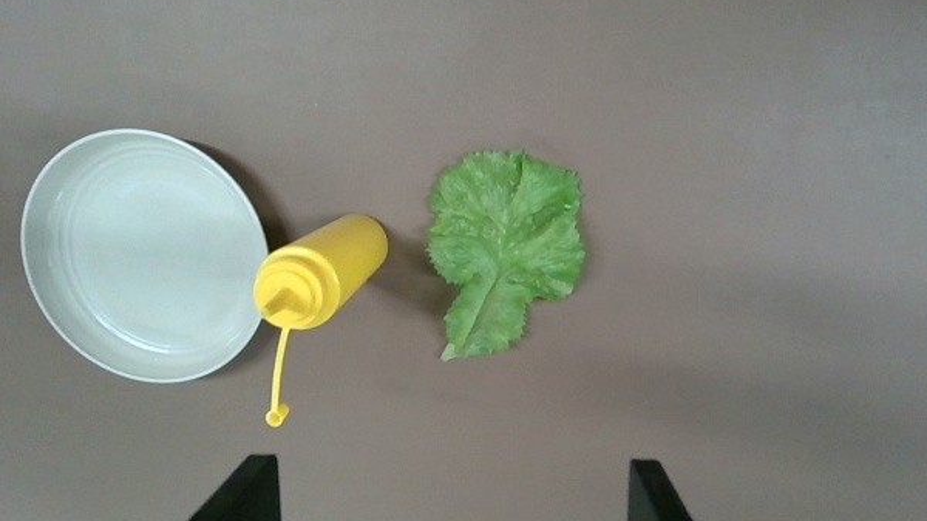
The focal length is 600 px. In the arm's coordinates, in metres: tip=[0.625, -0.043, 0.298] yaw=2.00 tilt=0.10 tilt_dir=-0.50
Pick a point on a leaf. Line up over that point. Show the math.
Leaf: at (505, 243)
Going straight down, the gripper lands at: (510, 268)
Gap right in the image ≈ -0.003 m
Gap up in the image ≈ 0.018 m
Image right, in the arm's axes = (cos(yaw), sin(yaw)) = (cos(2.00), sin(2.00)) = (-0.416, 0.909)
Image up, in the arm's axes = (-sin(yaw), cos(yaw)) = (-0.909, -0.416)
Move = gap right × image right + gap up × image up = -0.003 × (-0.416, 0.909) + 0.018 × (-0.909, -0.416) = (-0.015, -0.010) m
New position = tip + move = (0.625, -0.043) + (-0.015, -0.010) = (0.610, -0.053) m
Distance to move = √((-0.015)² + (-0.010)²) = 0.018 m
Lined up before moving (within 0.02 m)? 0.018 < 0.02, so yes
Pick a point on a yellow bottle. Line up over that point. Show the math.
Yellow bottle: at (306, 279)
Going straight down, the gripper lands at: (510, 268)
Gap right in the image ≈ -0.102 m
Gap up in the image ≈ 0.020 m
Image right, in the arm's axes = (cos(yaw), sin(yaw)) = (cos(2.00), sin(2.00)) = (-0.416, 0.909)
Image up, in the arm's axes = (-sin(yaw), cos(yaw)) = (-0.909, -0.416)
Move = gap right × image right + gap up × image up = -0.102 × (-0.416, 0.909) + 0.020 × (-0.909, -0.416) = (0.024, -0.101) m
New position = tip + move = (0.625, -0.043) + (0.024, -0.101) = (0.649, -0.144) m
Distance to move = √(0.024² + (-0.101)²) = 0.104 m
Lined up before moving (within 0.02 m)? 0.104 ≥ 0.02, so no
